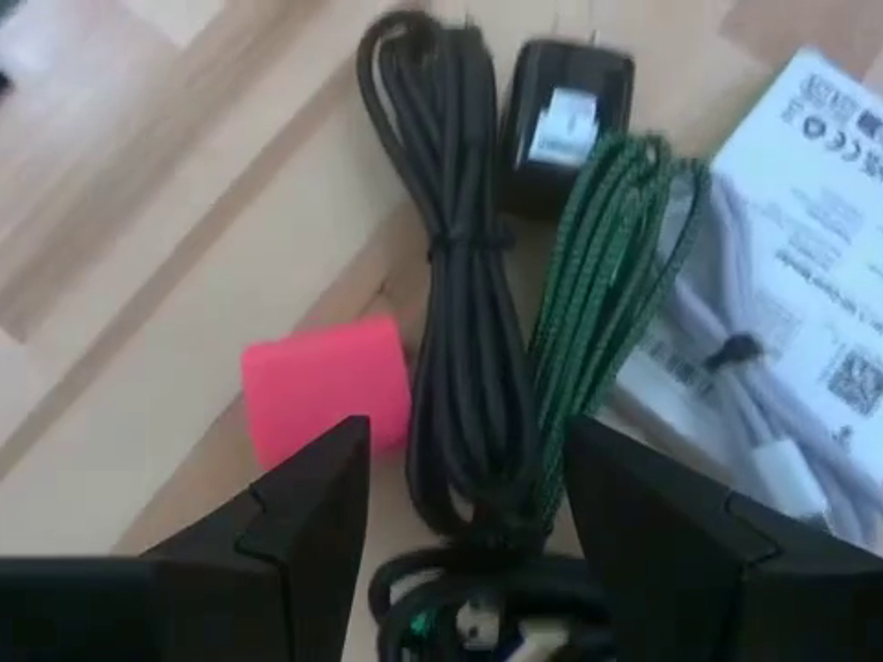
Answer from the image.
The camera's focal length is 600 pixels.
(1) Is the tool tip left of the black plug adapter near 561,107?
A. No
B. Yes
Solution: B
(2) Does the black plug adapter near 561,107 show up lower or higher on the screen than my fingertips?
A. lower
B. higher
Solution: B
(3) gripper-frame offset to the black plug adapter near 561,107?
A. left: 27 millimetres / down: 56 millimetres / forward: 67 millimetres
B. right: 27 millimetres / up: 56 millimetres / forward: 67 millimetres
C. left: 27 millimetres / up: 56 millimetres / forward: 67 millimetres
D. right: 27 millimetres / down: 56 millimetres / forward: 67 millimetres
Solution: B
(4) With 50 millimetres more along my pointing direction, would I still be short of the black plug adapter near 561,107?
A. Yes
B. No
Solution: A
